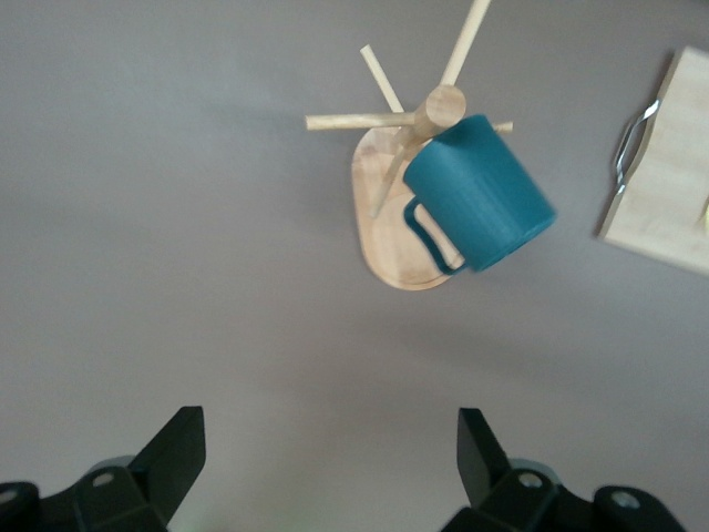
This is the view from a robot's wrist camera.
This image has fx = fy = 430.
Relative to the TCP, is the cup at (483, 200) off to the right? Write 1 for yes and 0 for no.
1
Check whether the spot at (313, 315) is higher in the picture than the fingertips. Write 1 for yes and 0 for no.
1.
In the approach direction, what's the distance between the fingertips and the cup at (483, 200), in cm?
Estimated 14.6 centimeters.
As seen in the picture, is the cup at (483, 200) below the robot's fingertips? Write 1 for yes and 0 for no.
0.
